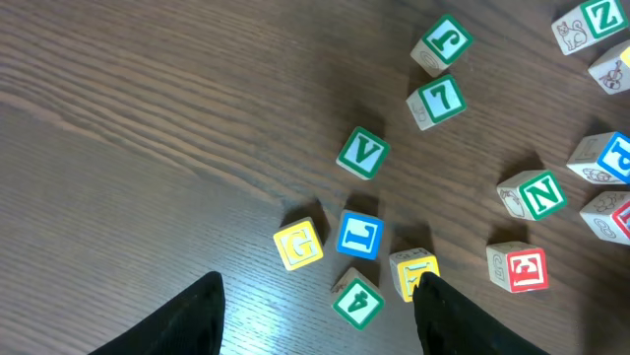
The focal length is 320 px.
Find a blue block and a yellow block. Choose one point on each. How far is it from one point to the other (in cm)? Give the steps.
Blue block: pixel (359, 236), depth ≈ 23.9 cm
Yellow block: pixel (296, 240), depth ≈ 23.9 cm
Gap across the image ≈ 4.7 cm
Depth gap = 23.9 − 23.9 = 0.0 cm
Total distance = √(gap across the image² + depth gap²) = √(4.7² + 0.0²) = 4.7 cm
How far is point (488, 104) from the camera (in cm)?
27.1
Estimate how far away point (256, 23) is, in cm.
27.4
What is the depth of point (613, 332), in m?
0.266
